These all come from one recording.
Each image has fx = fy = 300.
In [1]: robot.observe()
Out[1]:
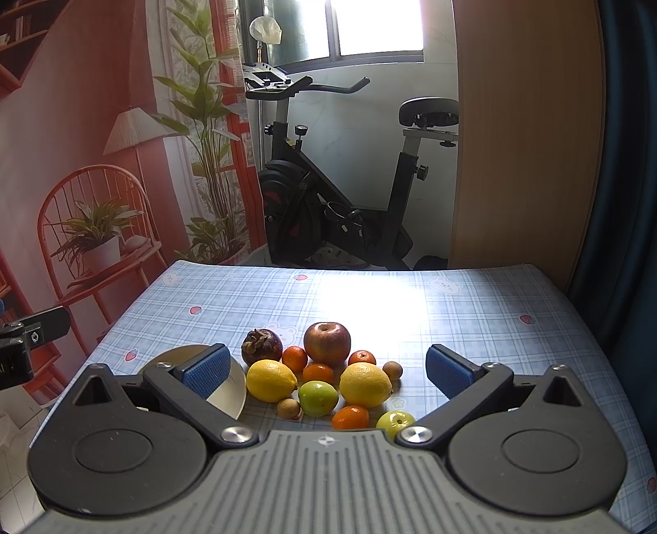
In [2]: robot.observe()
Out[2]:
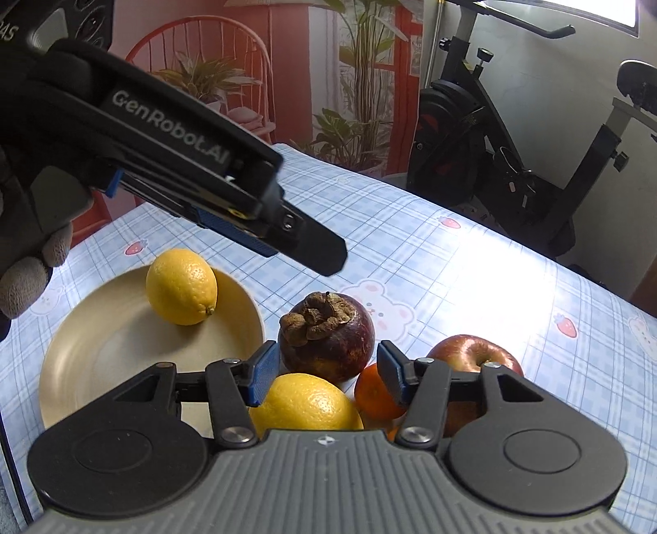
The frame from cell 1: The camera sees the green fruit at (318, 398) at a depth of 31.6 centimetres.
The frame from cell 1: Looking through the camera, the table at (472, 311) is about 49.0 centimetres away.
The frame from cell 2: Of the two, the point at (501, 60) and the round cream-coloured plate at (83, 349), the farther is the point at (501, 60).
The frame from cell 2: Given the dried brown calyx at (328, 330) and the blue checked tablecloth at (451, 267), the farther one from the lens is the blue checked tablecloth.
